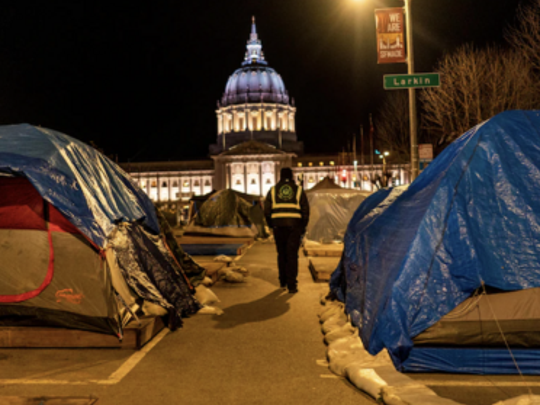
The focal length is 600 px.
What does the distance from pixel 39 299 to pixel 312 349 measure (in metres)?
2.95

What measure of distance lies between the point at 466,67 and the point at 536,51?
5079 millimetres

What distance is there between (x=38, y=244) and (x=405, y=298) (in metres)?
4.00

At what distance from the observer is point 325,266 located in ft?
39.9

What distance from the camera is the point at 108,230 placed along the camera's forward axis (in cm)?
654

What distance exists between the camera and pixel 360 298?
676 centimetres

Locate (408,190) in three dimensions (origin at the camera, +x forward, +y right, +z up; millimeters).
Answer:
(6356, 1473, 123)

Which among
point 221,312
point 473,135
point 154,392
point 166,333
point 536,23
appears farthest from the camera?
point 536,23

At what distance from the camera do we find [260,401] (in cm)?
458

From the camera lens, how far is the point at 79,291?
630 cm

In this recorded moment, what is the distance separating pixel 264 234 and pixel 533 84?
12657 mm

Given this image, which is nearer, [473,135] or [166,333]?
[473,135]

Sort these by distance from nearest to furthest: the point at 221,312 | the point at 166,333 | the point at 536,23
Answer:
the point at 166,333, the point at 221,312, the point at 536,23

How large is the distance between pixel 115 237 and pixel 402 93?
3691cm

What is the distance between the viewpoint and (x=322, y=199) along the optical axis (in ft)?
70.5

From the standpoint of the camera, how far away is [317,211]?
845 inches

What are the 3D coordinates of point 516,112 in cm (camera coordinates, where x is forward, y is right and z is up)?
(589, 242, 89)

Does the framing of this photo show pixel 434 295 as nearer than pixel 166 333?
Yes

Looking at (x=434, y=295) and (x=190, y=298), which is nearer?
(x=434, y=295)

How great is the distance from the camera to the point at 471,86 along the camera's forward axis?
913 inches

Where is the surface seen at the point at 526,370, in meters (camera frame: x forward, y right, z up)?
(5.11, 2.19, -1.44)

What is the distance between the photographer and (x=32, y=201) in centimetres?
692

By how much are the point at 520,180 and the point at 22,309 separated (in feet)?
17.0
